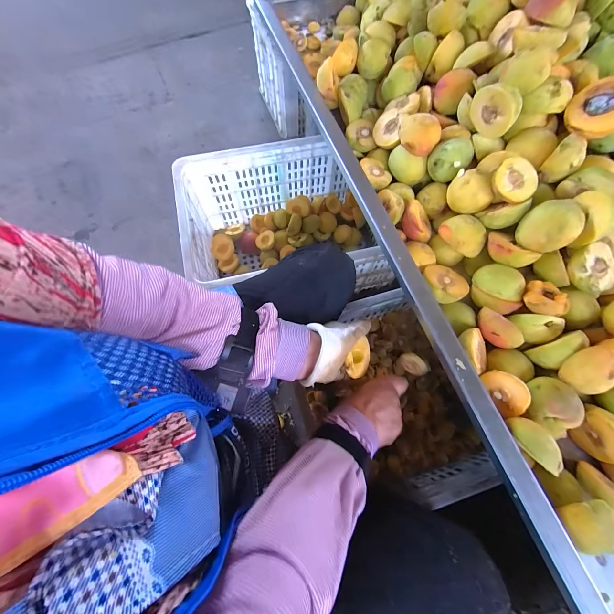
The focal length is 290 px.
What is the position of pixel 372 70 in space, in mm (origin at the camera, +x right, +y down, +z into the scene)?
(123, -444, 544)

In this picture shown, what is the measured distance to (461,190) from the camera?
15.98 inches

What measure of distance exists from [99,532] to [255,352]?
0.18 metres

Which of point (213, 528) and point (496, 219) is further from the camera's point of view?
point (496, 219)

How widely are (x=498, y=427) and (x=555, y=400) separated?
0.08 metres

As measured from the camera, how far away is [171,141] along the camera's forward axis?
1.17 meters

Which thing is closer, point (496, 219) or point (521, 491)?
point (521, 491)

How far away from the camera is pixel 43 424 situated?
0.13 meters

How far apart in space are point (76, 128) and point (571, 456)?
1.89 meters

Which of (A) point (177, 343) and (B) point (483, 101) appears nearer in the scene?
(A) point (177, 343)

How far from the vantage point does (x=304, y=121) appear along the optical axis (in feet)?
3.44

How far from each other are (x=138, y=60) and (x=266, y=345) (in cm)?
158.3

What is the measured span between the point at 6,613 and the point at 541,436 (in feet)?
1.36

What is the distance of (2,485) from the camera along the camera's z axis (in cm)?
10.5

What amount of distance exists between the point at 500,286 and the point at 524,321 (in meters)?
0.05

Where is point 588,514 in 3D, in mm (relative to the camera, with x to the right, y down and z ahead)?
(281, 207, 289)

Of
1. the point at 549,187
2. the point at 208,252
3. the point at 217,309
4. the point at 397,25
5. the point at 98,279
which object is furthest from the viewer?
the point at 208,252

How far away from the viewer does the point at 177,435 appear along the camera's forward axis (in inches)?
7.07

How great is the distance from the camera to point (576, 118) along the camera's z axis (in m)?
0.37

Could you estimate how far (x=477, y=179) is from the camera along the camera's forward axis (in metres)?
0.40

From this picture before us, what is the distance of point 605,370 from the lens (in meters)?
0.32

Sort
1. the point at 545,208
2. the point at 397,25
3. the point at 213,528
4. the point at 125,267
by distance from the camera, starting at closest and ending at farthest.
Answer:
the point at 213,528 → the point at 125,267 → the point at 545,208 → the point at 397,25

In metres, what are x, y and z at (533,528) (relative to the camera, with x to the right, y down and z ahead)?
(0.225, 0.221, 0.288)
